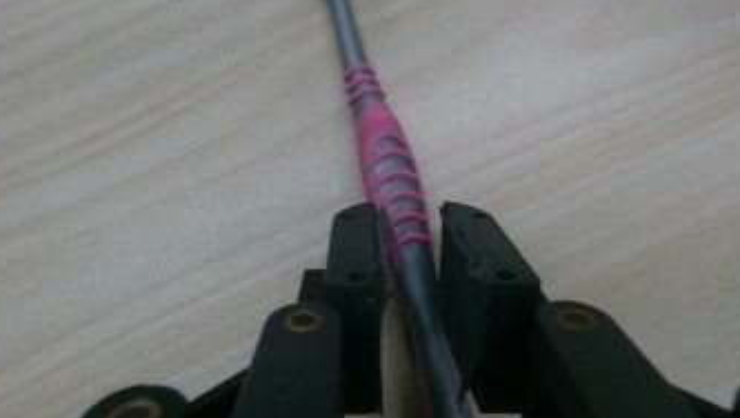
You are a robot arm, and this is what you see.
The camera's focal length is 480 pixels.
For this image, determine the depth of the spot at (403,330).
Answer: 9.5 centimetres
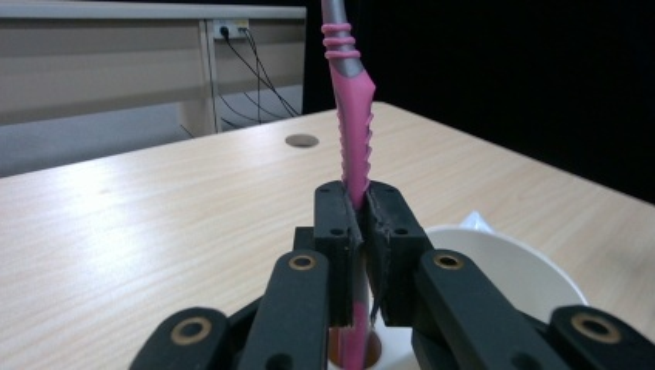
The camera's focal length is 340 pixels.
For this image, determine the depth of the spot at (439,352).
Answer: 6.6 centimetres
